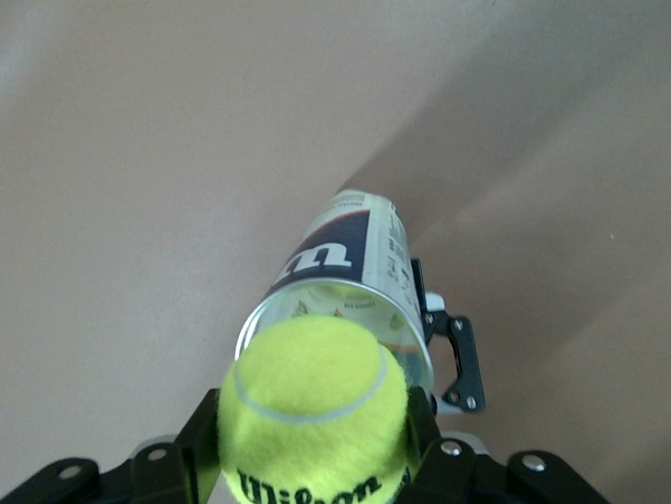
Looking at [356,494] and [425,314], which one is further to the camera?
[425,314]

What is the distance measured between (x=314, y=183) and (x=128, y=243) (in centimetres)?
17.1

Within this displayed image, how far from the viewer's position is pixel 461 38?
30.5 centimetres

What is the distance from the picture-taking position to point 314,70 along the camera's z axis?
0.323 metres

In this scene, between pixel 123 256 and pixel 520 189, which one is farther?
pixel 123 256

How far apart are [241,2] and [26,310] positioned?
33.7cm

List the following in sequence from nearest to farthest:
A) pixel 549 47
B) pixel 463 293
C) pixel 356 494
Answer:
1. pixel 356 494
2. pixel 549 47
3. pixel 463 293

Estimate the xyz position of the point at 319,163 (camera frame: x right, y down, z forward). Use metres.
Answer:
(-0.012, -0.070, 0.342)

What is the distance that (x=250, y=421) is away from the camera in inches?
4.99

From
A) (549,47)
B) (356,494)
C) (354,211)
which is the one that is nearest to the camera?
(356,494)

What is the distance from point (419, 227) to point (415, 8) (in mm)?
161

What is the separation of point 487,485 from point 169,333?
1.154 feet

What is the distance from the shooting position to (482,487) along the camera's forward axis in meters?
0.103

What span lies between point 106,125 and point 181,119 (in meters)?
0.063

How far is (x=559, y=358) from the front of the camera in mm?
375

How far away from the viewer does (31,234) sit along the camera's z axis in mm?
384

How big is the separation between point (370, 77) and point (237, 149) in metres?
0.117

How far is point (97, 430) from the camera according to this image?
445 millimetres

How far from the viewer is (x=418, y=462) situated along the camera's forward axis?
0.387 ft

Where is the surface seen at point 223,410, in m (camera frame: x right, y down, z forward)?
(-0.035, 0.050, 0.137)

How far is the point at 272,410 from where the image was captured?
0.414 ft

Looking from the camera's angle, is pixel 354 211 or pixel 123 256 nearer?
pixel 354 211

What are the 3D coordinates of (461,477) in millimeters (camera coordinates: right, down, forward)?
(29, 53, 100)
